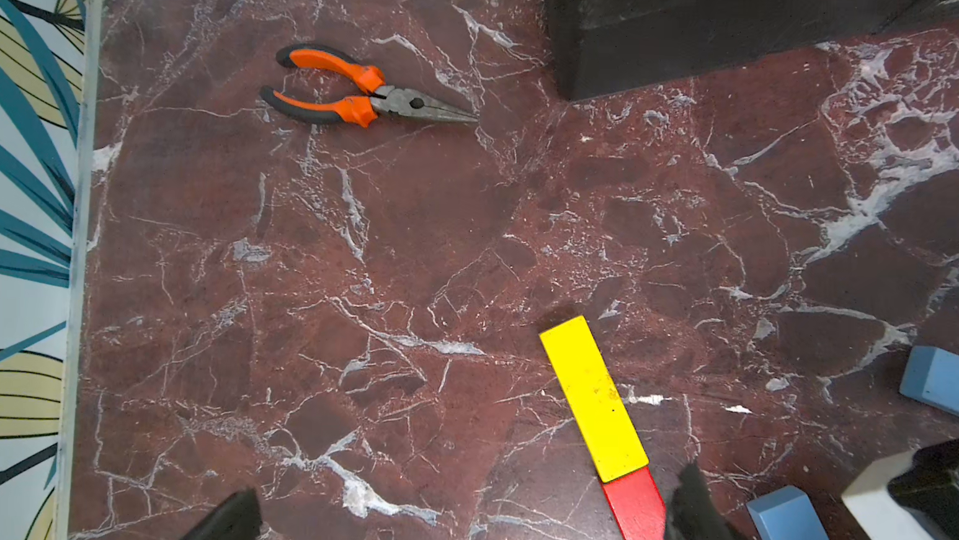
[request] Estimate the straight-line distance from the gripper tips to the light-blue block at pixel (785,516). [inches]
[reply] 9.6 inches
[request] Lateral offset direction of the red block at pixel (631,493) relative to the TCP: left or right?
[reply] right
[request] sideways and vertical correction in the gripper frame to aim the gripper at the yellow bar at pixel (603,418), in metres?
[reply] right: 0.087 metres and down: 0.102 metres
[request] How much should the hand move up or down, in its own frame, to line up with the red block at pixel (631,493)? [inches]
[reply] down: 5.2 inches
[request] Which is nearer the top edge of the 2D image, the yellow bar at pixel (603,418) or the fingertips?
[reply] the yellow bar at pixel (603,418)
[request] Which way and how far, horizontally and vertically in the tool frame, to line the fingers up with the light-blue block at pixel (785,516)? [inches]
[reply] right: 7.2 inches and down: 5.3 inches
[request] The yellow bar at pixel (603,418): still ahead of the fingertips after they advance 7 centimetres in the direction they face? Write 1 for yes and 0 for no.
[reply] 1
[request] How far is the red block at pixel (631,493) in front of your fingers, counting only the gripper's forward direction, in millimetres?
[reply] 102 millimetres
